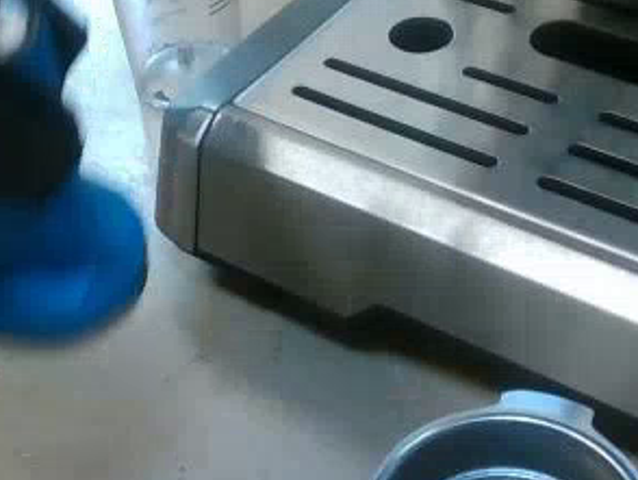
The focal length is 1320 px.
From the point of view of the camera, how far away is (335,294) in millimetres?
371

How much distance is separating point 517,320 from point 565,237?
2.4cm

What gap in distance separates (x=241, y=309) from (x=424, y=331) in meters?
0.06

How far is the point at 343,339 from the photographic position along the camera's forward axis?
15.32 inches

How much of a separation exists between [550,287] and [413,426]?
0.199 ft

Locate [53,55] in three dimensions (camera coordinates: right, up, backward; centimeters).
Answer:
(-5.5, 3.8, -27.8)

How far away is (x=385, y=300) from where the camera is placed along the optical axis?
0.36 metres

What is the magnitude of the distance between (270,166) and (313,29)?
61 mm

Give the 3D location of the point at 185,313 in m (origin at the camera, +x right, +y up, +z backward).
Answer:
(-0.041, -0.022, -0.403)

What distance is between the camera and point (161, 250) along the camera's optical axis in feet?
1.39

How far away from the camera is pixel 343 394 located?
374 millimetres

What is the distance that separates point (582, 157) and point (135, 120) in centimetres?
18.3

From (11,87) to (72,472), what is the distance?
143 millimetres

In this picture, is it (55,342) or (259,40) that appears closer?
(55,342)

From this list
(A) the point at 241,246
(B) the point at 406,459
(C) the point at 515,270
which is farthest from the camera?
(A) the point at 241,246

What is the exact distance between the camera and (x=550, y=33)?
1.316 feet

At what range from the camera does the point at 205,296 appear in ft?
1.33

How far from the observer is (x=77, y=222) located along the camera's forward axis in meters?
0.28

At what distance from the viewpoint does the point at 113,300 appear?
291 millimetres

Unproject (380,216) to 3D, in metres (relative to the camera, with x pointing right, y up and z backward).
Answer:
(0.016, 0.006, -0.351)

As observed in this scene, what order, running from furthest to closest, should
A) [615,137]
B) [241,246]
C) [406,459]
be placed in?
[241,246] > [615,137] > [406,459]

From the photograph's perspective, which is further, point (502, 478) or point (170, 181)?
point (170, 181)
